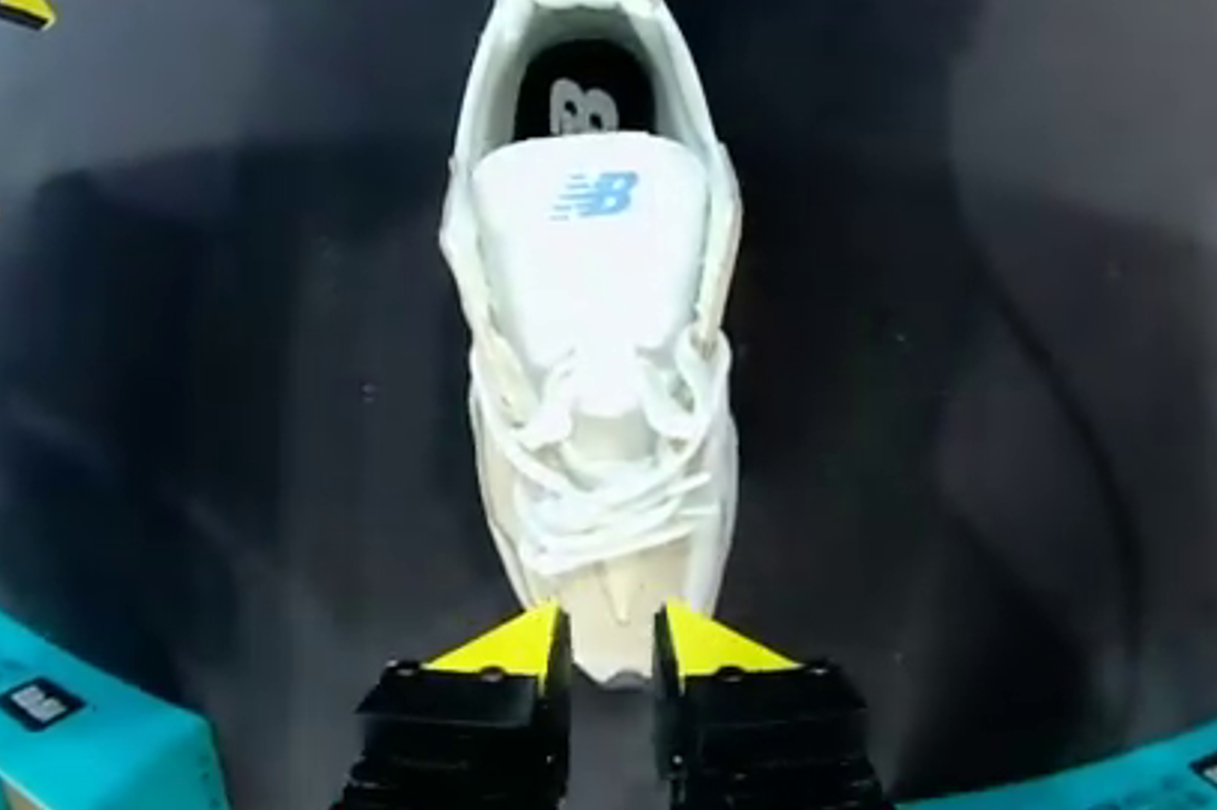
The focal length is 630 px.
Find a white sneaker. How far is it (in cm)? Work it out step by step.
Location: (590, 231)
Opposite edges: (464, 307), (721, 310)
Span in pixels = sqrt((721 - 464)**2 + (310 - 307)**2) = 257 px
Physical span ~ 8.4 cm
Distance from the camera = focal length * physical span / span in pixels = 630 * 8.4 / 257 = 20.6 cm
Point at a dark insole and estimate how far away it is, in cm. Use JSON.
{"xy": [581, 88], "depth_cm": 23.6}
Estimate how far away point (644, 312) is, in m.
0.194
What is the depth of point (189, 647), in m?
0.293
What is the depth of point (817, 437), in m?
0.285
